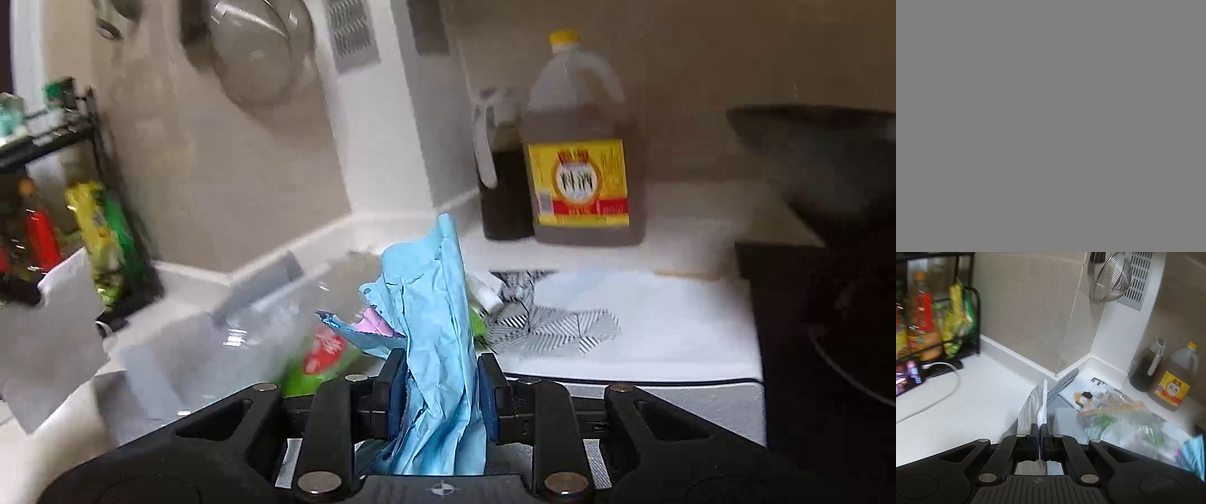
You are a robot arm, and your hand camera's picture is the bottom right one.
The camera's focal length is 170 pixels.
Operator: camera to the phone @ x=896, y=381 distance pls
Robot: about 12.4 inches
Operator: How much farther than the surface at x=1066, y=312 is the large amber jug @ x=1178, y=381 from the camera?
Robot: about 4.8 inches
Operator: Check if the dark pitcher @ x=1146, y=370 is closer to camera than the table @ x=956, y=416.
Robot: no
